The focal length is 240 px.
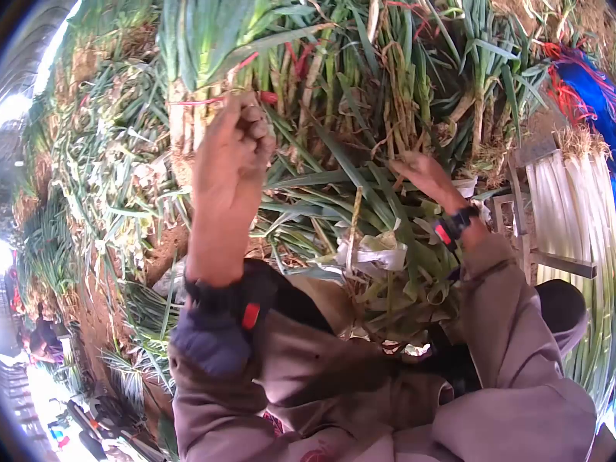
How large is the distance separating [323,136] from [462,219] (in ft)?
1.427

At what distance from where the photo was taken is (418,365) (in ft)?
1.148

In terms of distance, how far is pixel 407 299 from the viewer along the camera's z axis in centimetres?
47.1

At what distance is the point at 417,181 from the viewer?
1.373ft

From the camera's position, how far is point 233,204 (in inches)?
8.59

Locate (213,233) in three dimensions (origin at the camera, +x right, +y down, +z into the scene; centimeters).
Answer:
(-9.1, 0.2, 21.4)

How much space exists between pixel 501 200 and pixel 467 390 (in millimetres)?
612

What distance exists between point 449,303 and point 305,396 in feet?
1.297

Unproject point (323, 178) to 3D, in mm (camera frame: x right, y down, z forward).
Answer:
(38, -136, 609)

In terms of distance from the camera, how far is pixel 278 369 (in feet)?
1.059

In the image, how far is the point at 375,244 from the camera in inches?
19.95

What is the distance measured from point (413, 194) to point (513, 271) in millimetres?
366

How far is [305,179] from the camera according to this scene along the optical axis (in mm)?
607

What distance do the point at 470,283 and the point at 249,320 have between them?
0.324 metres

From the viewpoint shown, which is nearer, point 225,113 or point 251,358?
point 225,113

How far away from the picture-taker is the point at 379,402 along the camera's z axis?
0.981 feet

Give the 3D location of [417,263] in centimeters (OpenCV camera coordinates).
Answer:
(24.1, 7.3, 48.0)

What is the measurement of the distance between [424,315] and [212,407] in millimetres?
480

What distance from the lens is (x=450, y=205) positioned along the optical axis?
36.9 cm
